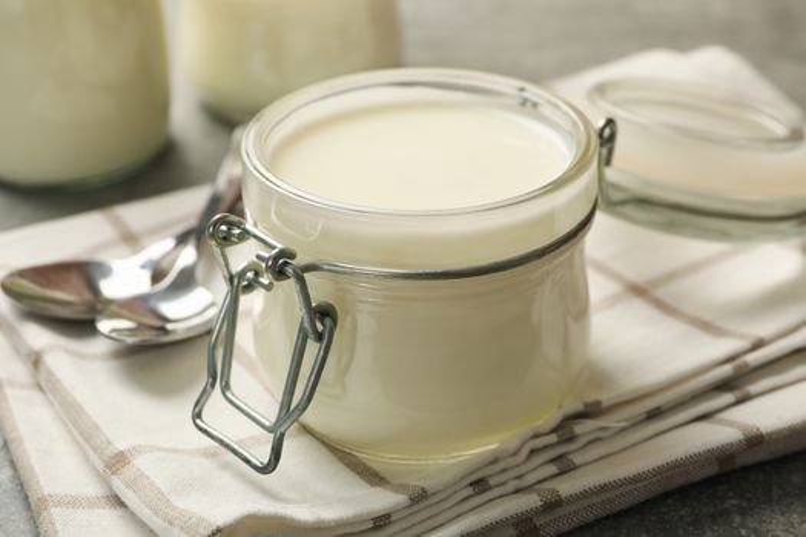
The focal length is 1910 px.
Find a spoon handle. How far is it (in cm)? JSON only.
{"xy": [223, 187], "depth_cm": 58.4}
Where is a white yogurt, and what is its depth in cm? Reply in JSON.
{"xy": [421, 157], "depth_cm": 48.4}
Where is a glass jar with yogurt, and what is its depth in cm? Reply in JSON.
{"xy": [412, 263], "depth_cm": 44.4}
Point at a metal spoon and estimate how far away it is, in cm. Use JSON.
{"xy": [177, 287], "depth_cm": 54.0}
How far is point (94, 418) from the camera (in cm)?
49.0
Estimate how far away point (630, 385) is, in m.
0.50
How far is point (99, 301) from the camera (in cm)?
53.3
